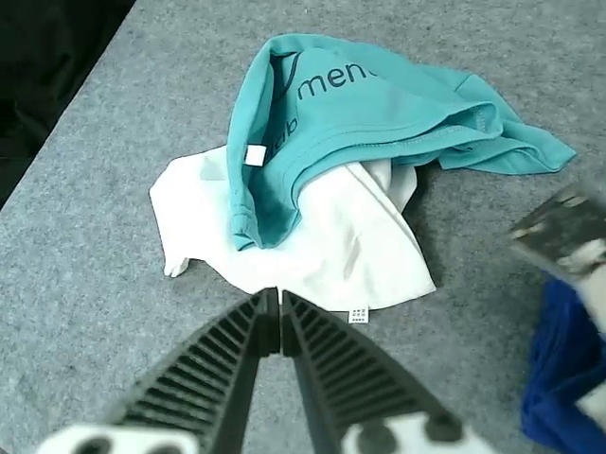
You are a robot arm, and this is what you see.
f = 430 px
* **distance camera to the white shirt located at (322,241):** 27.9 cm.
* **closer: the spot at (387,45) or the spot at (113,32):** The spot at (387,45).
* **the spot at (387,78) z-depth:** 31.0 cm.
